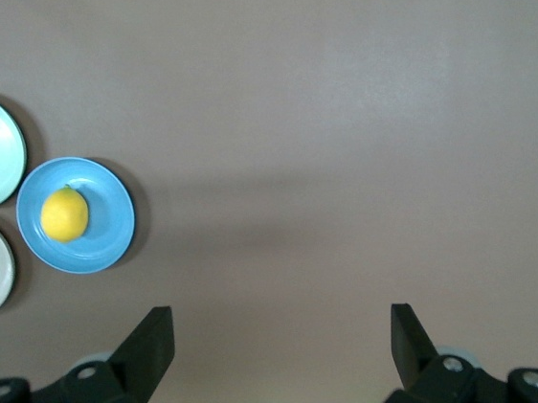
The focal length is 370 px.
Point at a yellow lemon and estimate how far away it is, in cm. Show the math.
Pixel: (65, 214)
Edge pixels: (47, 198), (83, 234)
Apparent size = √((83 - 47)² + (234 - 198)²) = 51 px
Actual size ≈ 7.8 cm
Distance from the camera = focal length × actual size / apparent size = 370 × 7.8 / 51 = 56.6 cm
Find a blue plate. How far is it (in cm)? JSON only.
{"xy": [110, 220], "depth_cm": 62.5}
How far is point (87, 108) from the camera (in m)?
0.611
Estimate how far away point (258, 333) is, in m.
0.652
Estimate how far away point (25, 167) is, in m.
0.617
